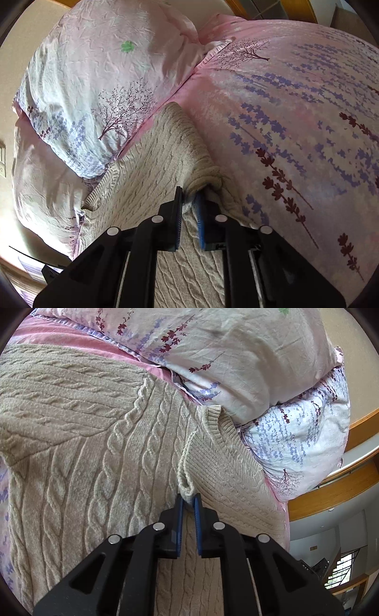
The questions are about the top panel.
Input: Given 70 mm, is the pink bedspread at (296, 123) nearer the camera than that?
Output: No
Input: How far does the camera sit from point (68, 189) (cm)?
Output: 28.4 cm
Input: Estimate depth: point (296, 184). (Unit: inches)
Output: 3.3 in
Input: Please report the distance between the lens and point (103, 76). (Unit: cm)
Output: 18.9 cm
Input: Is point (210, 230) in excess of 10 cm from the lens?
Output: No
